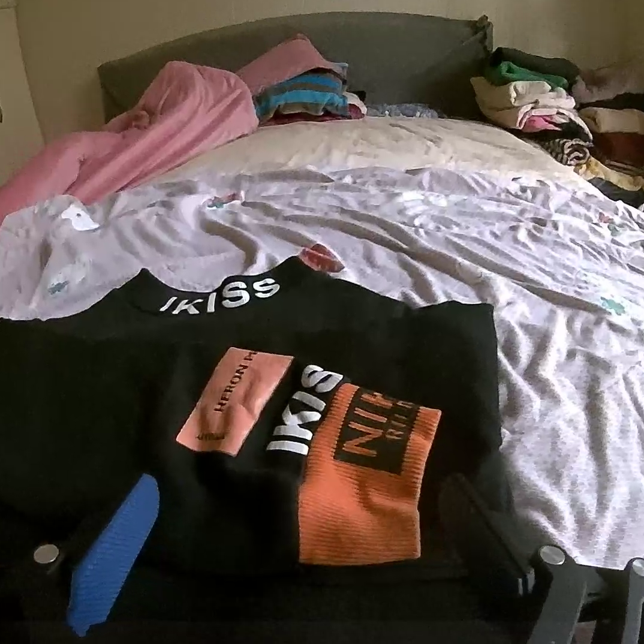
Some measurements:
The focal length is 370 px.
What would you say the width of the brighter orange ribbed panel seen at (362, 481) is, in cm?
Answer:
5.1 centimetres wide.
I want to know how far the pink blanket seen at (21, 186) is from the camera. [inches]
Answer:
20.5 inches.
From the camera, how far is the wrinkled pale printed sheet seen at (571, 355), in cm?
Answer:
Estimated at 20.7 centimetres.
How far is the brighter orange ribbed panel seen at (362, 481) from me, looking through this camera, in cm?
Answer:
15.3 centimetres from the camera.
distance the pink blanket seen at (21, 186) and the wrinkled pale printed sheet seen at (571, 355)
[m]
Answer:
About 0.914 metres apart.
